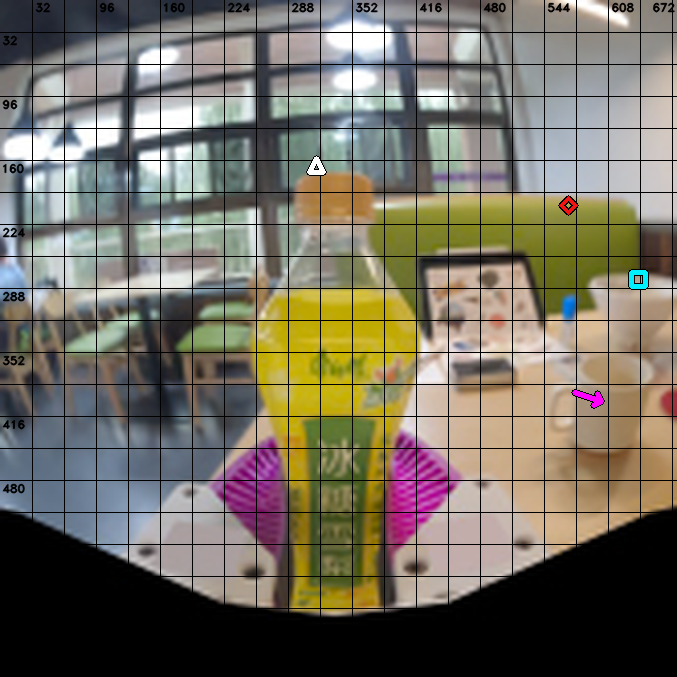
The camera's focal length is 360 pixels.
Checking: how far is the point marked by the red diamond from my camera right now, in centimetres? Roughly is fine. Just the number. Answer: 110
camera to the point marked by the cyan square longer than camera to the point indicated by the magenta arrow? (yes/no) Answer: yes
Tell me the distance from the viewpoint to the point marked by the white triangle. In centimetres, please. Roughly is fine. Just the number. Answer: 285
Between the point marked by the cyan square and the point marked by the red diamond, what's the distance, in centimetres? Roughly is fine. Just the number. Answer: 77
